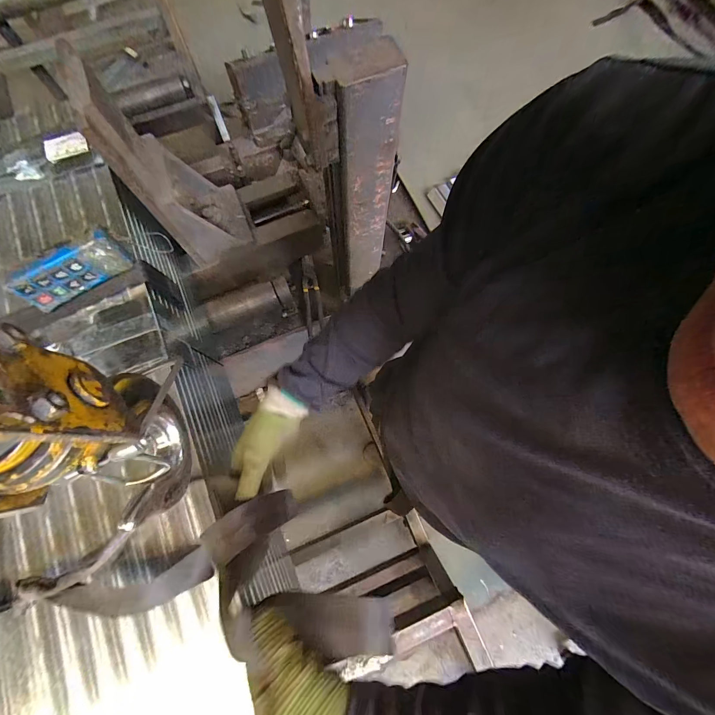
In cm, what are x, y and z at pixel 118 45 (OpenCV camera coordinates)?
(-115.1, -149.6, 157.9)

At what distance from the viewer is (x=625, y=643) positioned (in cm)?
18.3

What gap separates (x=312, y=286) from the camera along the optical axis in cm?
105.1

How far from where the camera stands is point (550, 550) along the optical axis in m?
0.211

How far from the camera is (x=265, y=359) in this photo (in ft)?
3.503

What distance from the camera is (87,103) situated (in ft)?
1.650

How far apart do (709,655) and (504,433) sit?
131 millimetres

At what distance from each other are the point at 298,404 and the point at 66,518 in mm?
381

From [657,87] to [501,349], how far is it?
5.77 inches

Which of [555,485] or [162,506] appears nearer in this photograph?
[555,485]

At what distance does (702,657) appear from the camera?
0.508 ft

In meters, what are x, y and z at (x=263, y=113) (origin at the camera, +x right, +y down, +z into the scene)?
(-0.295, -0.759, 1.028)

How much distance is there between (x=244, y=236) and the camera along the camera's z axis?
0.864m

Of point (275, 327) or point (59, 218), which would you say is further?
point (275, 327)

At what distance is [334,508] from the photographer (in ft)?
4.374

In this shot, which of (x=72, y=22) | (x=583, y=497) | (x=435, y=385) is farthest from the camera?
(x=72, y=22)

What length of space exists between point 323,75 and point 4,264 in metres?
0.618

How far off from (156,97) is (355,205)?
853 mm

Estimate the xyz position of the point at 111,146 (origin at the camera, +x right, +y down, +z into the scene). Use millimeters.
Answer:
(-416, -355, 549)

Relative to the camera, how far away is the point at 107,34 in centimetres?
154.4

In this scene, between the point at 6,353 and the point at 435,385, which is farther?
the point at 435,385

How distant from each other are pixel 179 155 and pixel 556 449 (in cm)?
138.2

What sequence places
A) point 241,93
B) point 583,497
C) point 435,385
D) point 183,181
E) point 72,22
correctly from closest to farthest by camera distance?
point 583,497, point 435,385, point 183,181, point 241,93, point 72,22
